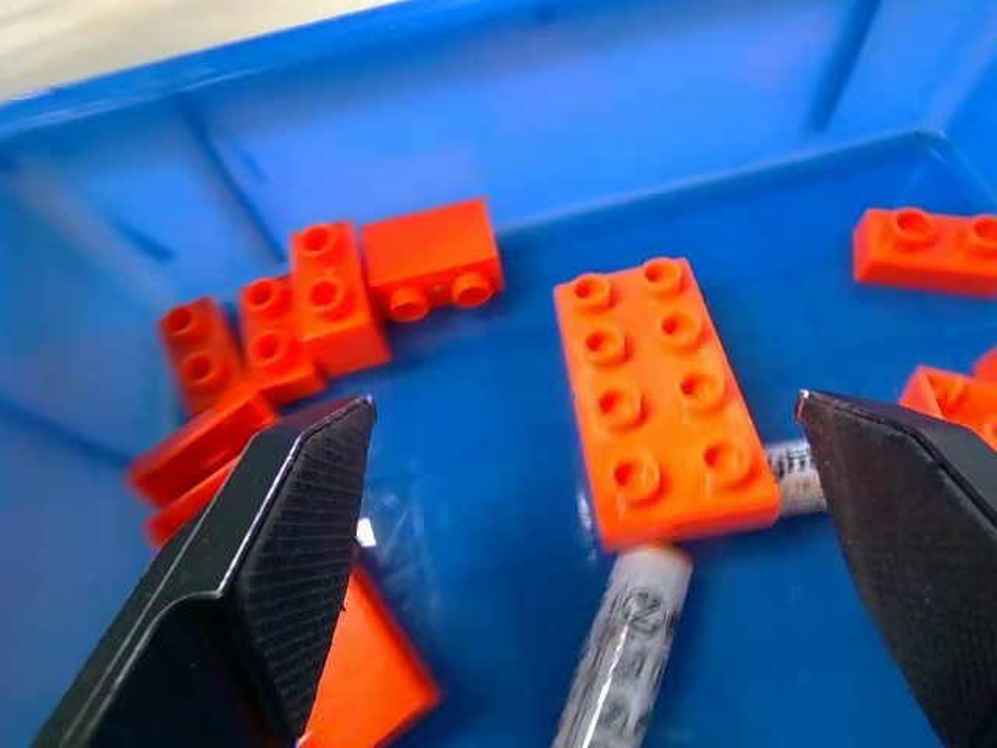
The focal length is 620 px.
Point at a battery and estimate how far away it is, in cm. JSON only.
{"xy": [631, 652], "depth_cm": 11.1}
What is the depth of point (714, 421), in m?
0.12
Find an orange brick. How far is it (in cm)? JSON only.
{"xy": [662, 399], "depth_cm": 12.9}
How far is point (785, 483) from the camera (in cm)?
12.6
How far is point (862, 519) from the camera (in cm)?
8.3
